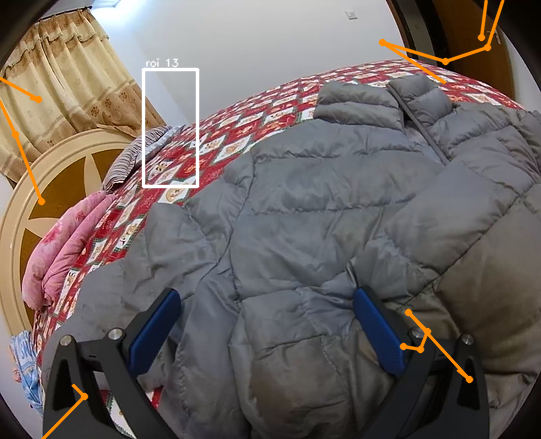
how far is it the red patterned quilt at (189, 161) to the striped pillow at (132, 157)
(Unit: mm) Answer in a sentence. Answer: Between the red patterned quilt at (189, 161) and the striped pillow at (132, 157), the distance is 818 mm.
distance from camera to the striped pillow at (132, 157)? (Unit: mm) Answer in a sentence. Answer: The striped pillow at (132, 157) has a depth from the camera of 966 mm.
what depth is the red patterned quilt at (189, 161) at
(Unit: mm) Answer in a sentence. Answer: The range from the camera to the red patterned quilt at (189, 161) is 454 mm.
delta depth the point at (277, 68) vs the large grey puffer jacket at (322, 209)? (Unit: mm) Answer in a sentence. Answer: The additional distance from the camera to the point at (277, 68), beyond the large grey puffer jacket at (322, 209), is 1349 mm.
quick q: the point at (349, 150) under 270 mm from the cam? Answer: yes
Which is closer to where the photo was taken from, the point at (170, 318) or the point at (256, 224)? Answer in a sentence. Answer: Out of the point at (170, 318) and the point at (256, 224), closest to the camera is the point at (170, 318).
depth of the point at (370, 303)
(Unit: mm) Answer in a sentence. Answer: The depth of the point at (370, 303) is 75 mm.
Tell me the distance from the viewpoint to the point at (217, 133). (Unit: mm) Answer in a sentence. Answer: The z-distance from the camera to the point at (217, 133) is 553 mm.
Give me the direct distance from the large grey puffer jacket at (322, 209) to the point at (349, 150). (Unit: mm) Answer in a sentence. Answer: Between the large grey puffer jacket at (322, 209) and the point at (349, 150), the distance is 78 mm.
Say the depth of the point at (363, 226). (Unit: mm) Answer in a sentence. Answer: Judging by eye, the point at (363, 226) is 102 mm from the camera.
